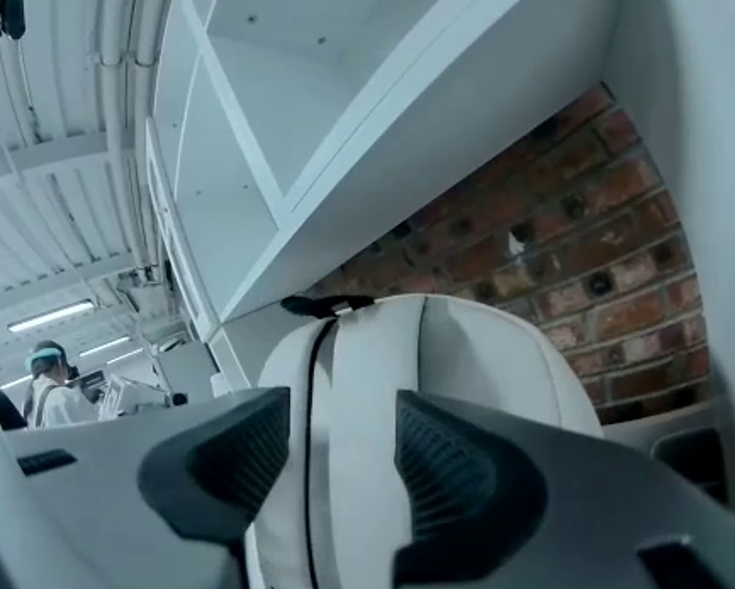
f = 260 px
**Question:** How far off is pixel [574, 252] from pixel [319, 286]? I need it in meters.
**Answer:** Around 0.600 metres, point to point.

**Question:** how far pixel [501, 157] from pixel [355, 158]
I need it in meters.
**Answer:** Roughly 0.304 metres.

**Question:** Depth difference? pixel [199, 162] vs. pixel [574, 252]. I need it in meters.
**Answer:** Pixel [199, 162] sits 0.106 metres further back.

